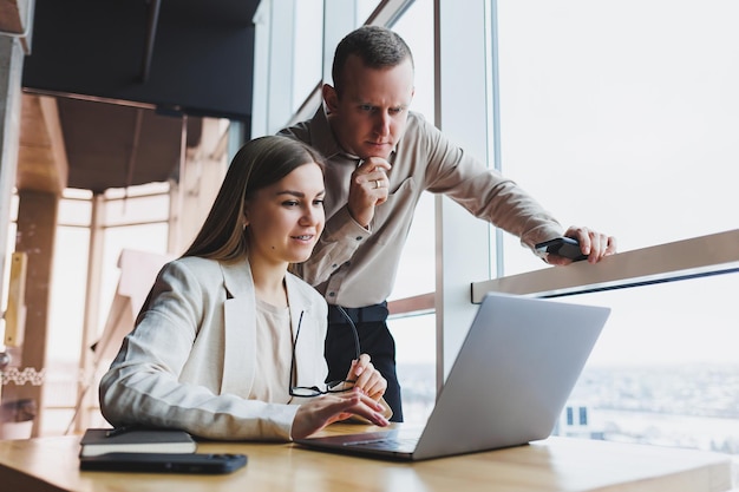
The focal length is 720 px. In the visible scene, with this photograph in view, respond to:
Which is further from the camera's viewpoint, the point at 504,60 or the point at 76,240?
the point at 76,240

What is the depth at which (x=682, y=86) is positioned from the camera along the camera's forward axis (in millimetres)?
1425

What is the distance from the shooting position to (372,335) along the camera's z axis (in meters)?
1.97

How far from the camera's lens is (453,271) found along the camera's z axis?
79.2 inches

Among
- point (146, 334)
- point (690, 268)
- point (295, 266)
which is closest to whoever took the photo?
point (146, 334)

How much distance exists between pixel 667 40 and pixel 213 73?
125 inches

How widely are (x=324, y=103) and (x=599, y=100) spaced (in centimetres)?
67

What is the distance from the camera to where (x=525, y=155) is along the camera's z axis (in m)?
1.99

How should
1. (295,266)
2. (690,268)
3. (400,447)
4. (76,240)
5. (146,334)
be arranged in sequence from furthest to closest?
1. (76,240)
2. (295,266)
3. (690,268)
4. (146,334)
5. (400,447)

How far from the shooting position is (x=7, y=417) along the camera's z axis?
11.7 ft

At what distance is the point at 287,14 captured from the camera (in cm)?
429

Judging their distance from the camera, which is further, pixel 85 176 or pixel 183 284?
pixel 85 176

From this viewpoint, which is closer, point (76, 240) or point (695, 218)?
point (695, 218)

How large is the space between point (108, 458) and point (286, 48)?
3.80 m

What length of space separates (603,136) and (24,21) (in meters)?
2.85

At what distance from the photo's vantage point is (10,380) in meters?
3.61

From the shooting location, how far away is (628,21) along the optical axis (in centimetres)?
159

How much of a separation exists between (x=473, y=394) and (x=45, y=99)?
3.72m

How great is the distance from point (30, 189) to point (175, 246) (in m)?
0.82

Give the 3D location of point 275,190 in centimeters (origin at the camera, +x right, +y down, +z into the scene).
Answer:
(-18, -11, 139)

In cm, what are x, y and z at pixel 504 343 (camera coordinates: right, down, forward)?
(15, 11, 79)

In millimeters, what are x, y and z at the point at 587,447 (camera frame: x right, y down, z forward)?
(287, 266, 947)

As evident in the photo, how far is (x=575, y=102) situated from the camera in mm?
1744
